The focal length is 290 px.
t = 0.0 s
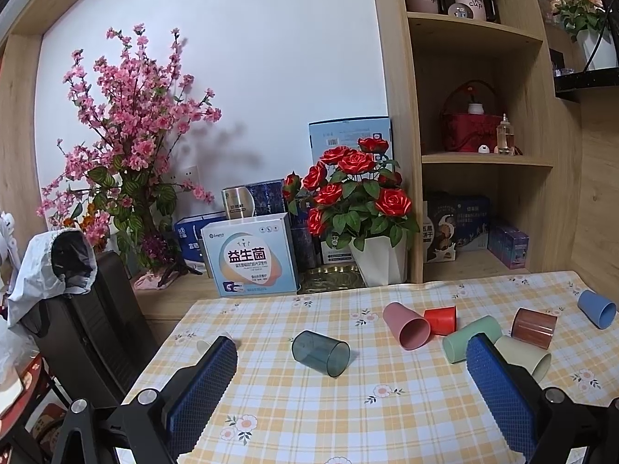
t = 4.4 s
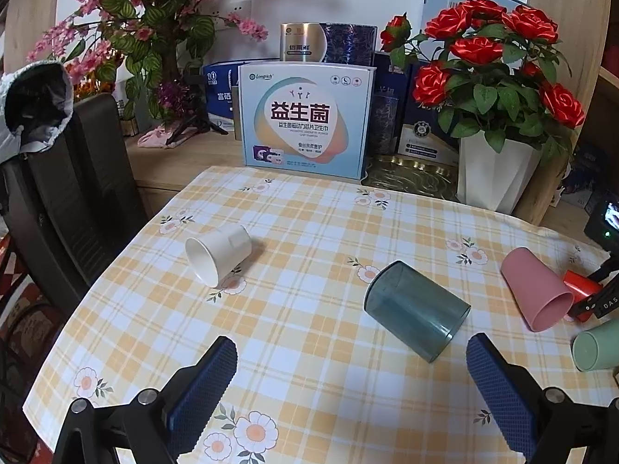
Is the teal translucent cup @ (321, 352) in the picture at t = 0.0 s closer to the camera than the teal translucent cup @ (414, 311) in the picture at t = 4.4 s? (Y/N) N
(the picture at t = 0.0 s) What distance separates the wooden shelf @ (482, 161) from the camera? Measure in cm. 63.0 centimeters
